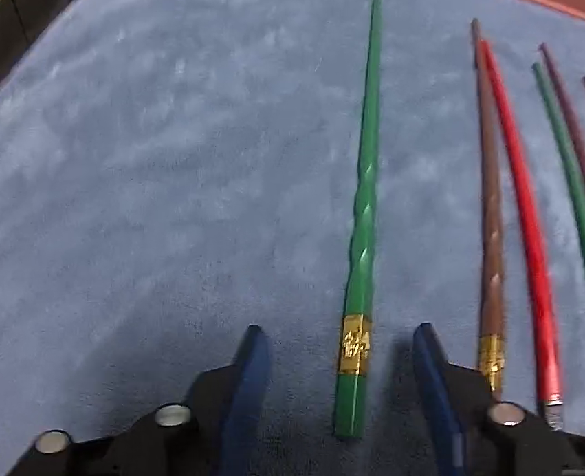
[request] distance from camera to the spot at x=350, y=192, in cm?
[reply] 16.1
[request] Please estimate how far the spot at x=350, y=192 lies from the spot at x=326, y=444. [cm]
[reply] 9.2
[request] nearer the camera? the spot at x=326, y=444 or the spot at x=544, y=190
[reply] spot at x=326, y=444
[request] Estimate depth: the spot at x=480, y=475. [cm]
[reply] 6.3
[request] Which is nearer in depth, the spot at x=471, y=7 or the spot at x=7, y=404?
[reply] spot at x=7, y=404
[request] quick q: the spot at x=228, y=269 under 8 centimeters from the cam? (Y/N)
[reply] N
